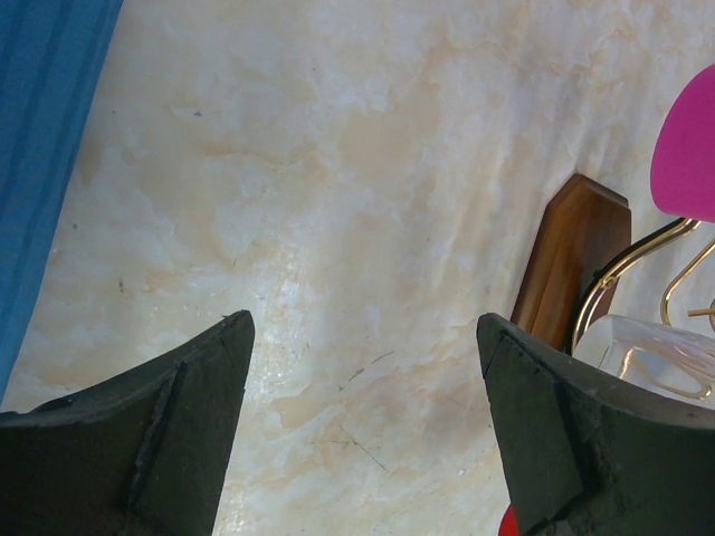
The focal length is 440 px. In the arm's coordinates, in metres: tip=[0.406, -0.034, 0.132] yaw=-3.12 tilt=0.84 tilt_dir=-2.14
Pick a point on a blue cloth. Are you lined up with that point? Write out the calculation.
Blue cloth: at (53, 39)
Going straight down, the gripper lands at: (260, 266)
Offset right in the picture ≈ -0.083 m
Offset up in the picture ≈ 0.100 m
Picture right, in the arm's axes = (cos(yaw), sin(yaw)) = (cos(-3.12), sin(-3.12)) = (-1.000, -0.022)
Picture up, in the arm's axes = (-sin(yaw), cos(yaw)) = (0.022, -1.000)
Move = offset right × picture right + offset up × picture up = -0.083 × (-1.000, -0.022) + 0.100 × (0.022, -1.000) = (0.085, -0.098) m
Target = tip + move = (0.406, -0.034) + (0.085, -0.098) = (0.491, -0.132) m
Distance to move = √(0.085² + (-0.098)²) = 0.130 m
Lined up (within 0.02 m)? 0.130 ≥ 0.02, so no
